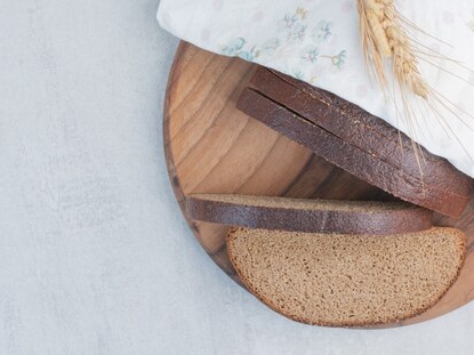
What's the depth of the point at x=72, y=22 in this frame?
69 cm
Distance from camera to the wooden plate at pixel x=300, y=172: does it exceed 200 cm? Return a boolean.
false
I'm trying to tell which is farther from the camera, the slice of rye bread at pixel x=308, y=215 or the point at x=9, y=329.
the point at x=9, y=329
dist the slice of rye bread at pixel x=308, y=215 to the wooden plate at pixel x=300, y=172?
6 cm
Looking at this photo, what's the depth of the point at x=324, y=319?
67 cm
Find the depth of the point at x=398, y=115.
60 cm
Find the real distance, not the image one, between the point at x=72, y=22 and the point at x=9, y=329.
20 cm
